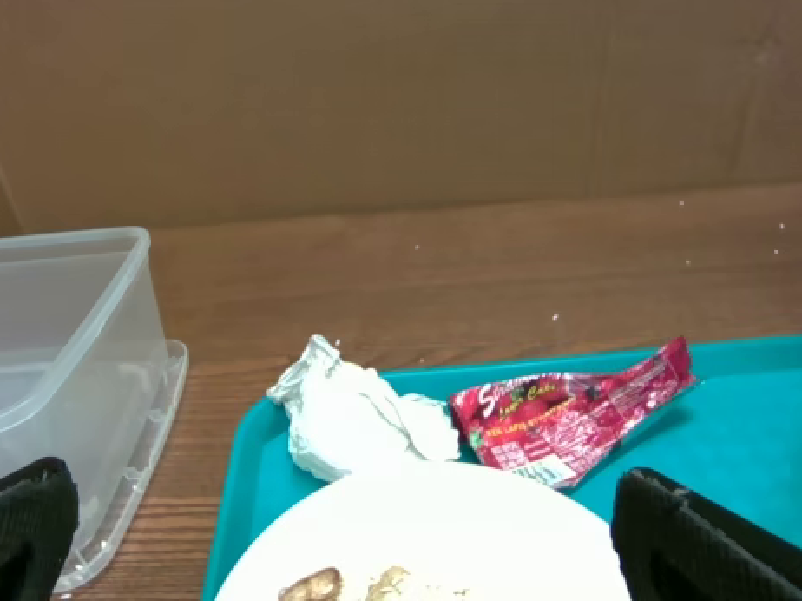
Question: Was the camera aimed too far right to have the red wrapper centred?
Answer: no

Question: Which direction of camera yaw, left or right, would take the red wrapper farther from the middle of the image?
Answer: left

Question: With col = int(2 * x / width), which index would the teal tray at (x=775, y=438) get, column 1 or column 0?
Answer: column 1

